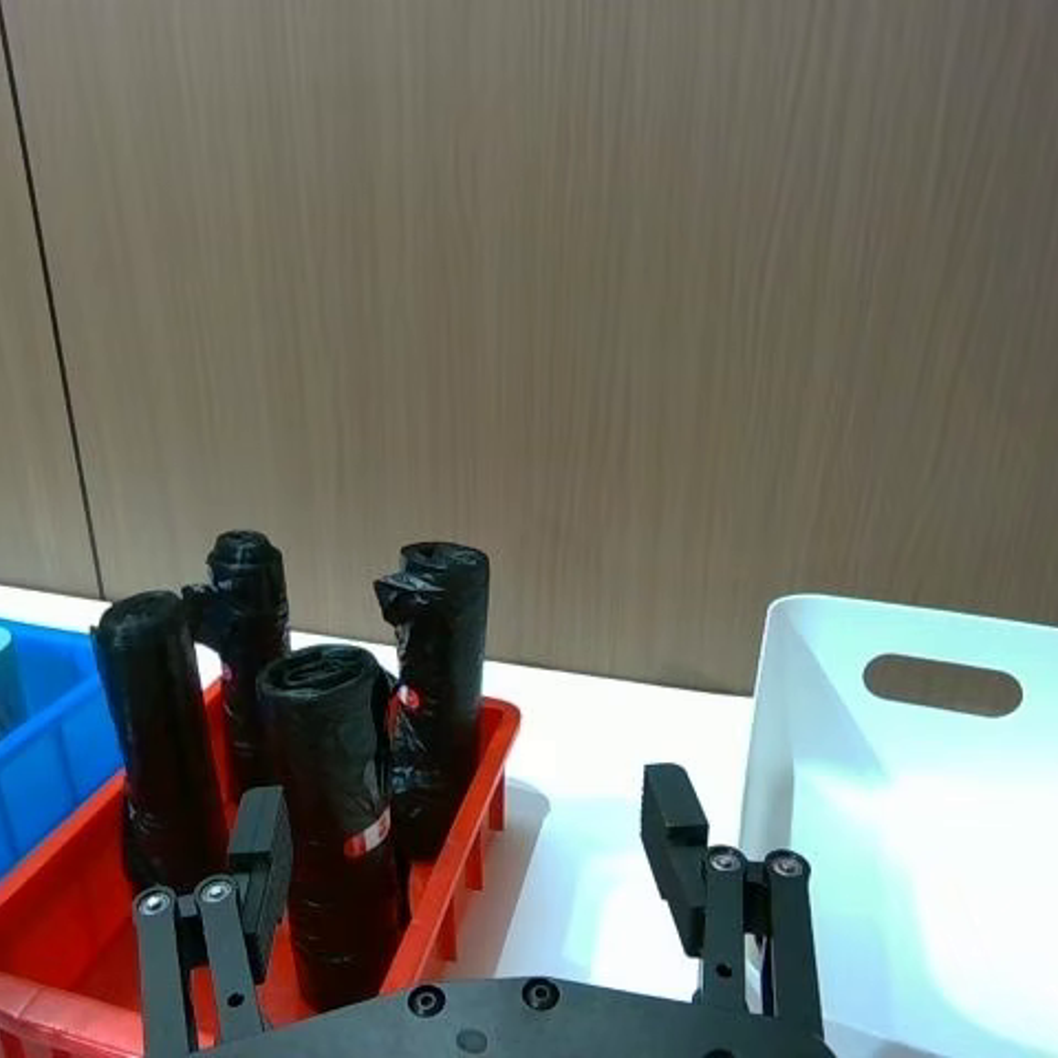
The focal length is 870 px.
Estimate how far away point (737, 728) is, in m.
0.579
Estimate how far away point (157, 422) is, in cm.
68.2
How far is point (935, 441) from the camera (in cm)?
52.1
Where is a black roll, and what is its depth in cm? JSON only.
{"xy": [433, 600], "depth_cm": 41.9}
